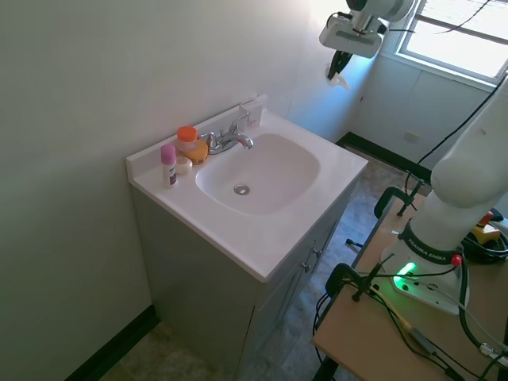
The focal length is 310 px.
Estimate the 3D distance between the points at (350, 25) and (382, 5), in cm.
14.5
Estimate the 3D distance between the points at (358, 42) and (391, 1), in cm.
18.8
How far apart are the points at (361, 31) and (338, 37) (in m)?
0.067
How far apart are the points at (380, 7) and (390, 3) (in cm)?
2.2
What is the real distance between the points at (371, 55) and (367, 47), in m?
0.033
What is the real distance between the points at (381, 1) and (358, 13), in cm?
12.3
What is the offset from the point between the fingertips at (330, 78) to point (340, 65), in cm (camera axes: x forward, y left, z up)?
-4.1, -2.3, 2.6
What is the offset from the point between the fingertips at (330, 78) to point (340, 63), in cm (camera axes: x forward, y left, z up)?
-4.5, -2.2, 2.9
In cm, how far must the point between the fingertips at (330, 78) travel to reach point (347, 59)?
7.6
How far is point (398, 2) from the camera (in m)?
0.763
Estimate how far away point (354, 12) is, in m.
0.879
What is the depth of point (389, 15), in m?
0.792
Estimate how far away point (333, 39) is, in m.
0.920
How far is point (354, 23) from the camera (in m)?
0.889
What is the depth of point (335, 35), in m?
0.912
